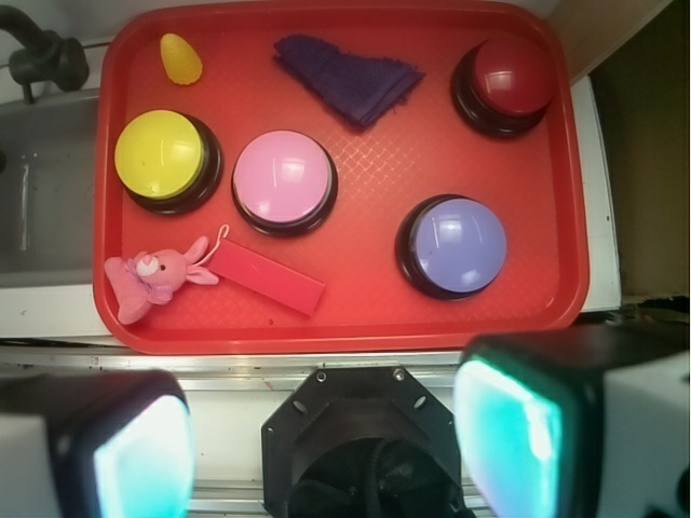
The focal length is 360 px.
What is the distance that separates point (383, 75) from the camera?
324mm

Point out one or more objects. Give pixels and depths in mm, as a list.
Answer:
- red button (510, 77): 296 mm
- small yellow cone (180, 58): 306 mm
- purple button (457, 245): 283 mm
- red tray (560, 215): 319 mm
- dark blue-purple folded cloth (351, 77): 324 mm

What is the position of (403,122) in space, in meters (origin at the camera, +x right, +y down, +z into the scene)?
(0.070, -0.132, 0.327)

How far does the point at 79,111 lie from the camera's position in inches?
13.34

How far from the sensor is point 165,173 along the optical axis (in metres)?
0.289

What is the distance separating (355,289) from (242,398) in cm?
13.9

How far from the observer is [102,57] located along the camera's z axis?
0.337 meters

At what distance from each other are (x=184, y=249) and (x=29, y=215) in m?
0.173

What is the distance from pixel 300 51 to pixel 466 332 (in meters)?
0.298

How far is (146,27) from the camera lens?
0.320 metres

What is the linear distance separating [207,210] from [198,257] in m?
0.044

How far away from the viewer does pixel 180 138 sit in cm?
29.0

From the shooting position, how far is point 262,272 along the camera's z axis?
0.306 m

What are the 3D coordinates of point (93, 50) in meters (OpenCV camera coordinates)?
(-0.241, -0.220, 0.339)

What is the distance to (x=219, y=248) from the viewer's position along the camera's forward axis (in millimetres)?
308
